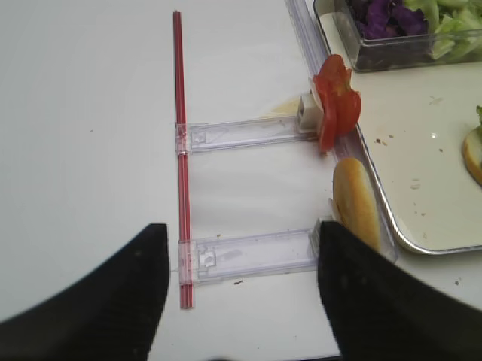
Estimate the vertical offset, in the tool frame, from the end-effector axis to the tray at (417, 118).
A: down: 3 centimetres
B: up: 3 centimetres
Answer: A: down: 3 centimetres
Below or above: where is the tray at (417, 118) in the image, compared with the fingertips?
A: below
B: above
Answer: B: above
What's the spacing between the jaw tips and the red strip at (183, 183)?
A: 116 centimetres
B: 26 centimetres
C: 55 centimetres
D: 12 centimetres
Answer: B: 26 centimetres
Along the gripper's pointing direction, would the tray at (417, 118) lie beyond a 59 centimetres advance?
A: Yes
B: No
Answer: B: No
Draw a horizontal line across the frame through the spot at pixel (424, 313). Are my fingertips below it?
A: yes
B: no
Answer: B: no
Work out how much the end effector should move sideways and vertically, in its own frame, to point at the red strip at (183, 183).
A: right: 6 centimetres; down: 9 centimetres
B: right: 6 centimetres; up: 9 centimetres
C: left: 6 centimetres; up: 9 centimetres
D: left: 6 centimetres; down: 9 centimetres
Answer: D: left: 6 centimetres; down: 9 centimetres
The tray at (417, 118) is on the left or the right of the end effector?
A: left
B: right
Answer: B: right
